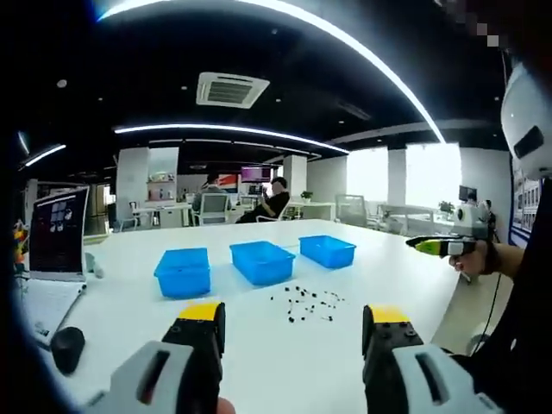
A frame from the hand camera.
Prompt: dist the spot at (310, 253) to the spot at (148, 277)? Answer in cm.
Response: 48 centimeters

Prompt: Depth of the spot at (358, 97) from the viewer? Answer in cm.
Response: Looks like 222 centimeters.

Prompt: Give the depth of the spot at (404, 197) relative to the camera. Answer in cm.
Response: Depth: 386 centimeters.

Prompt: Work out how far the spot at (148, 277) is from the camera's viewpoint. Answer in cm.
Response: It's 35 centimeters away.

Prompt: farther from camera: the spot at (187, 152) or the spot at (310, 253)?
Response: That's the spot at (187, 152).

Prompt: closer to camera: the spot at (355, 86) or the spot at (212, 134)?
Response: That would be the spot at (355, 86).

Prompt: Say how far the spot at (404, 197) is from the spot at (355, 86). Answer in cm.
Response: Around 303 centimeters, point to point.

